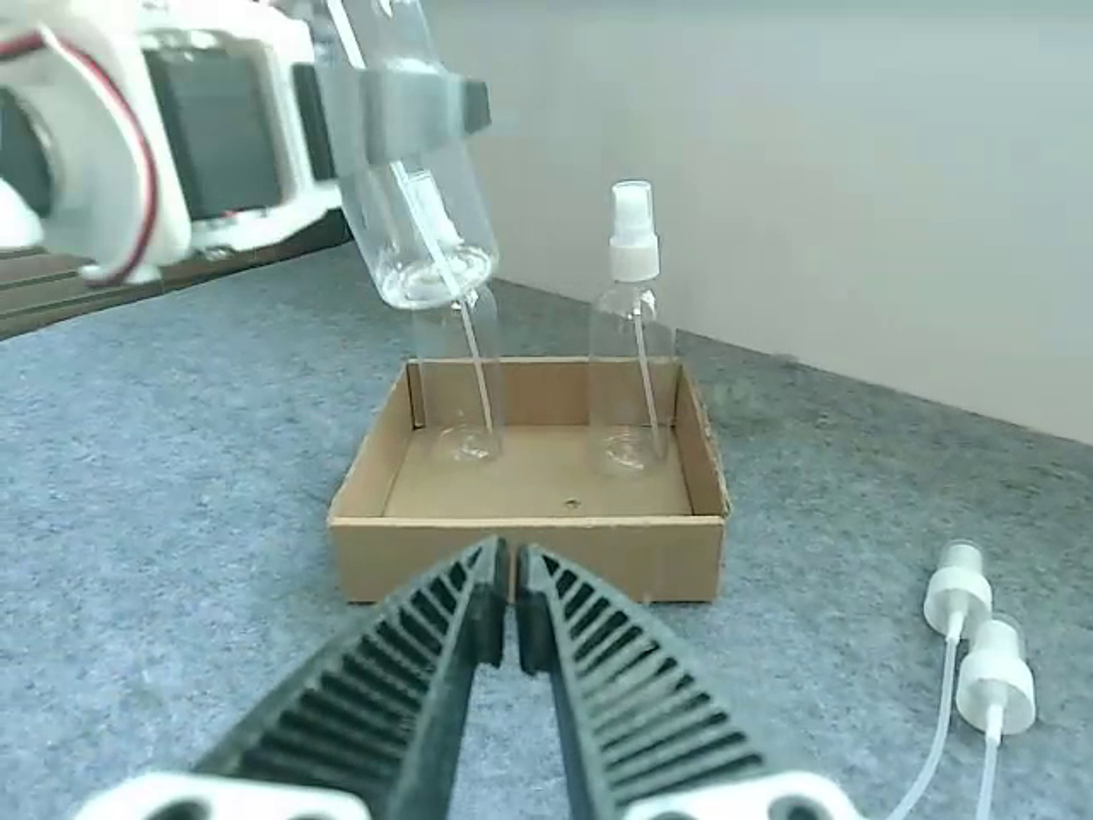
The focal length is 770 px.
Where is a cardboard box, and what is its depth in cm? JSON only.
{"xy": [612, 538], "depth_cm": 29.1}
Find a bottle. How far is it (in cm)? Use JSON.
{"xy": [632, 345], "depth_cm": 36.3}
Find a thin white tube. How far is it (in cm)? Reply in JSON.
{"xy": [928, 769], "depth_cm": 23.2}
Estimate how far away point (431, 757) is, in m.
0.09
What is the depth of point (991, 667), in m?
0.26
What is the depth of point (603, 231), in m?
0.58
